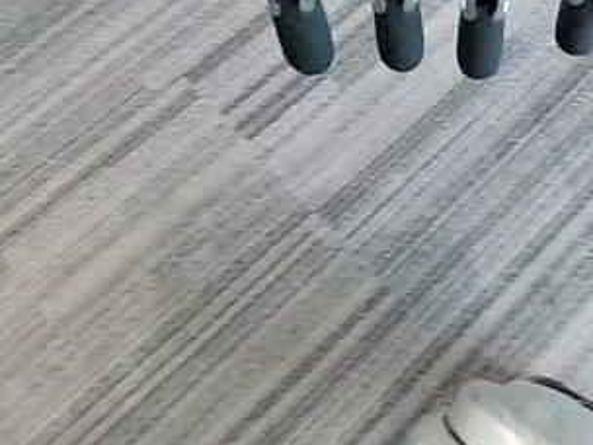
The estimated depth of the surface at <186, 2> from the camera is 646 mm.
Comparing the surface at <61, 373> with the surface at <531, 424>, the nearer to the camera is the surface at <531, 424>.
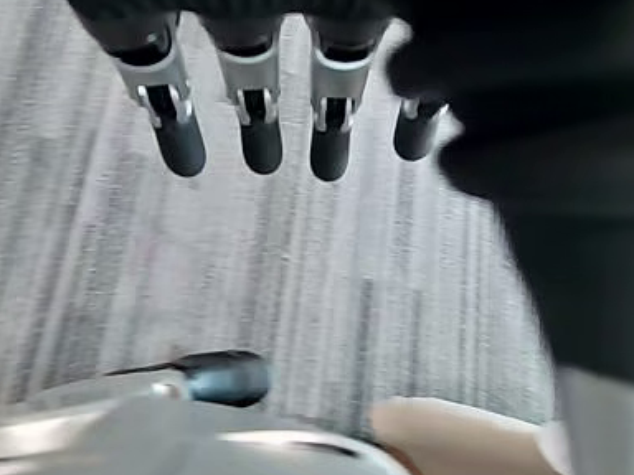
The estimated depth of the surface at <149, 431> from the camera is 238 mm.
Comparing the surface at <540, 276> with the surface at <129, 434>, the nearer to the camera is the surface at <540, 276>.
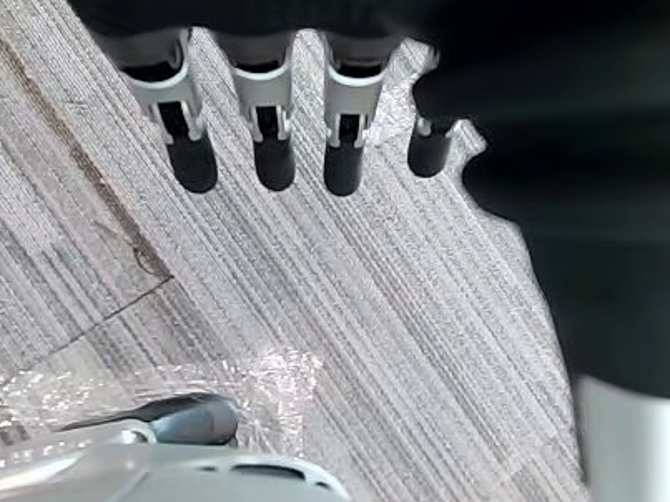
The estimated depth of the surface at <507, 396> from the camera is 623 mm.
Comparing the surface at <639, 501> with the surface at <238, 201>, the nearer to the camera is the surface at <639, 501>.
